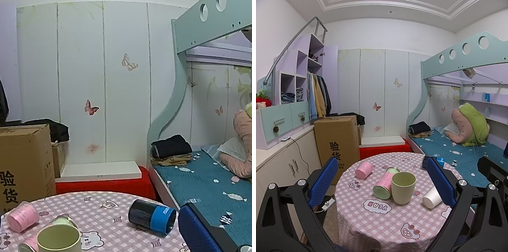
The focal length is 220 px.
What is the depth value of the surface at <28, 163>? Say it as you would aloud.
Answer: one hundred eighteen centimetres
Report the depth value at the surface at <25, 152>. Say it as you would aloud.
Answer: one hundred seventeen centimetres
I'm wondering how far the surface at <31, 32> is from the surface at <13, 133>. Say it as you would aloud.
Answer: one hundred five centimetres
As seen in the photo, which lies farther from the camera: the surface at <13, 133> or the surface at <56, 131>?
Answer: the surface at <56, 131>
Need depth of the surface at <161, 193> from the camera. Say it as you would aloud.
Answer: one hundred fifty-three centimetres
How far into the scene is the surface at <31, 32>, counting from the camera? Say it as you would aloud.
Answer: one hundred seventy-three centimetres
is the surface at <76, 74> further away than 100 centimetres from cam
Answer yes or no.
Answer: yes
